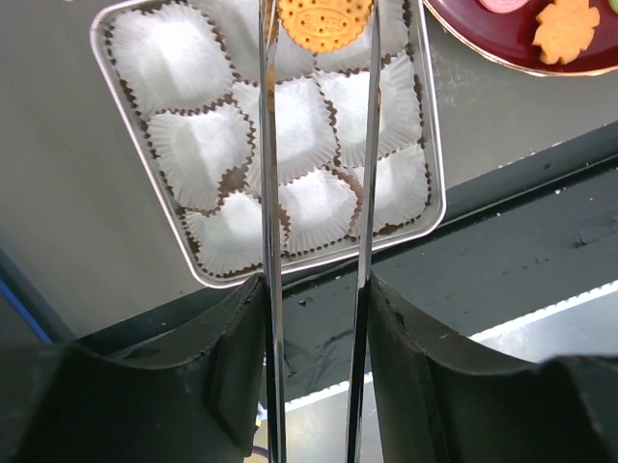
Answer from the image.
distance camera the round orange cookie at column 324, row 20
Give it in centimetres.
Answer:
About 15 centimetres.
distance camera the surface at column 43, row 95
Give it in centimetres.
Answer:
About 26 centimetres.
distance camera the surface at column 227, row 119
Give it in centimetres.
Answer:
About 25 centimetres.
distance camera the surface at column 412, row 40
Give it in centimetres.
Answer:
About 24 centimetres.
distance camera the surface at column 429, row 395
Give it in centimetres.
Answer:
About 6 centimetres.
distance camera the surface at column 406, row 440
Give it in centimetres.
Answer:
About 8 centimetres.
